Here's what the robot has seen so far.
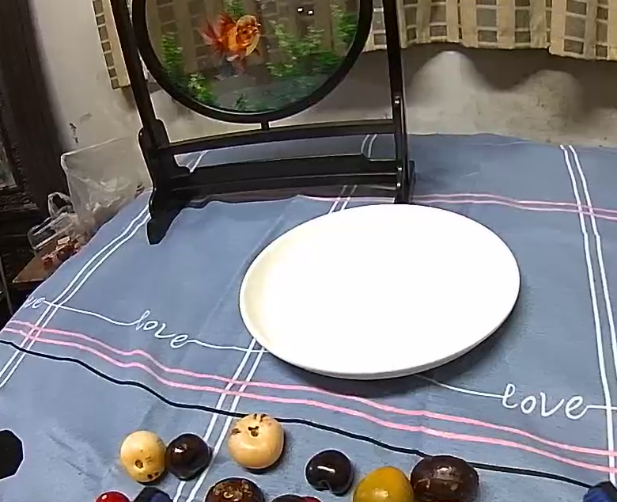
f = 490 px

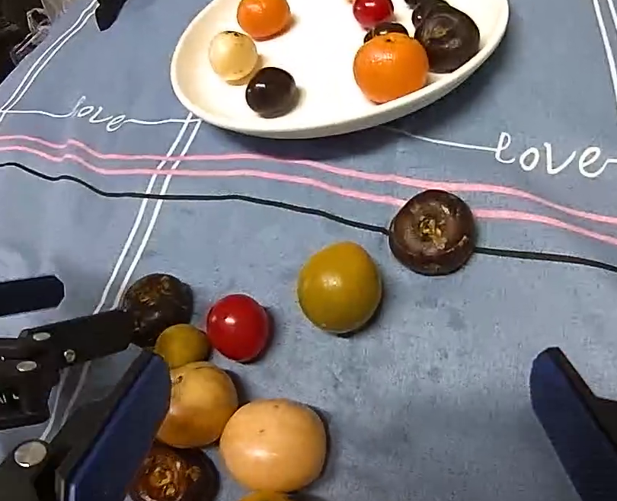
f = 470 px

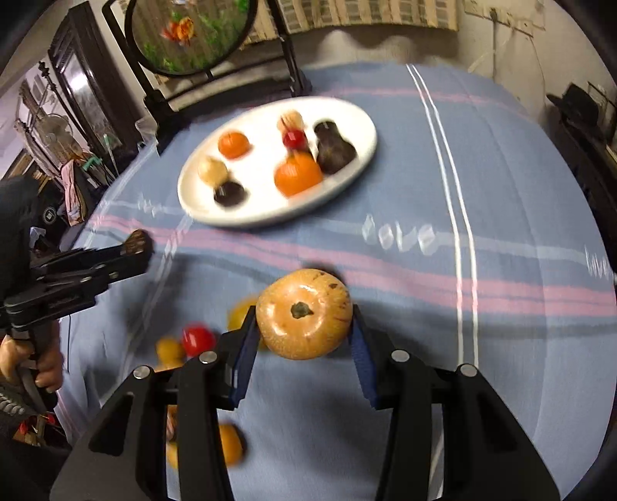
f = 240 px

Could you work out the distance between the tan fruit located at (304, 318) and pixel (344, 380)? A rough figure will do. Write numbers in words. Three inches
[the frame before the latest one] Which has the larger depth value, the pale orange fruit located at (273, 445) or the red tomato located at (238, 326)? The red tomato
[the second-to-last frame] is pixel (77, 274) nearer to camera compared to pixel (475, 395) No
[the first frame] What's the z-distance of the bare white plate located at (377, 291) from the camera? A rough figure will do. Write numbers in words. Eighteen inches
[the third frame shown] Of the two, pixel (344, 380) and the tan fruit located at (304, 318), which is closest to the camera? The tan fruit located at (304, 318)
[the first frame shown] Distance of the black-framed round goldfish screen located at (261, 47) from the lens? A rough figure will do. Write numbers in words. Twenty-two inches
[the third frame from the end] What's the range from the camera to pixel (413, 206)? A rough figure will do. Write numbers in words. Twenty-one inches
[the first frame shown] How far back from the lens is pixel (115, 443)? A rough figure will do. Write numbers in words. Fourteen inches
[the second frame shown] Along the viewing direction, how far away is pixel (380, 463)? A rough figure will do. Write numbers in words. Seven inches
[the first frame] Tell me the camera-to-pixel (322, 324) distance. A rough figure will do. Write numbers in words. Seventeen inches
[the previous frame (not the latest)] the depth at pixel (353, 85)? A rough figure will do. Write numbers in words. Twelve inches
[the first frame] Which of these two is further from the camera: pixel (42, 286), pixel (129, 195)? Pixel (129, 195)
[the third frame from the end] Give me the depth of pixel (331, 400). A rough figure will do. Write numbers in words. Fourteen inches
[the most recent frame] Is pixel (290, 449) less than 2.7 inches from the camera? No
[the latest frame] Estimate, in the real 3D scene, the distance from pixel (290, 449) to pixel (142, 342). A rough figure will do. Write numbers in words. Seven inches
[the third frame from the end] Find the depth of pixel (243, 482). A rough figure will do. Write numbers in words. Twelve inches
